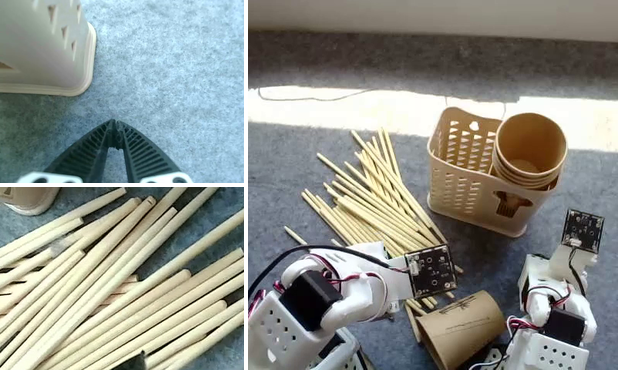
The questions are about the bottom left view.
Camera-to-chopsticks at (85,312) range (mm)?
About 225 mm from the camera.
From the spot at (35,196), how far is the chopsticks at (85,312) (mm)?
Roughly 70 mm.
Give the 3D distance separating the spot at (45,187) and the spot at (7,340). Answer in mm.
Roughly 100 mm.
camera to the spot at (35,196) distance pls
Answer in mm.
Roughly 220 mm from the viewpoint.
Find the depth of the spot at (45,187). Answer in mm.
I'd estimate 222 mm.
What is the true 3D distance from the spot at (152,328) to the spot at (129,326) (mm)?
13 mm or so.
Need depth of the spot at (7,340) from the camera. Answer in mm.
Somewhere near 251 mm.
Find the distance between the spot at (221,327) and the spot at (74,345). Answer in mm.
About 90 mm.
